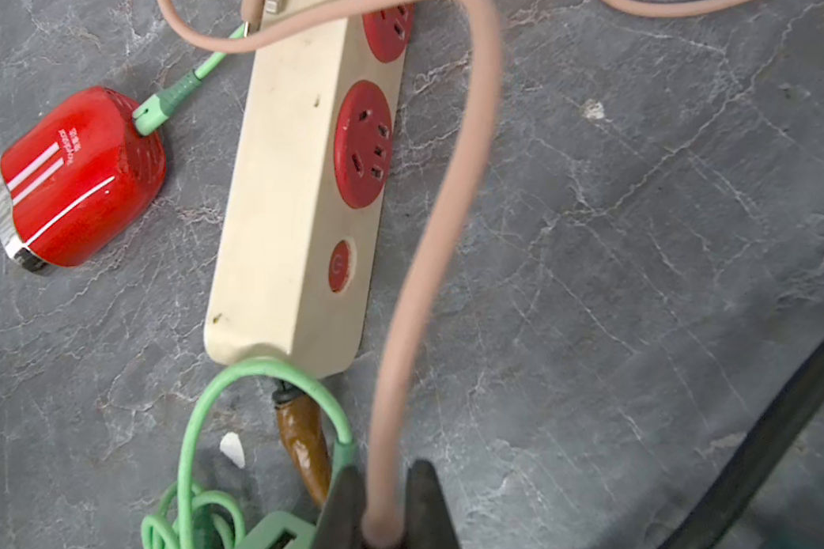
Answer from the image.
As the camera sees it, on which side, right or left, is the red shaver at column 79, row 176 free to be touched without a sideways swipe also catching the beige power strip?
left
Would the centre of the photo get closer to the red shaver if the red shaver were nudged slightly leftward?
no
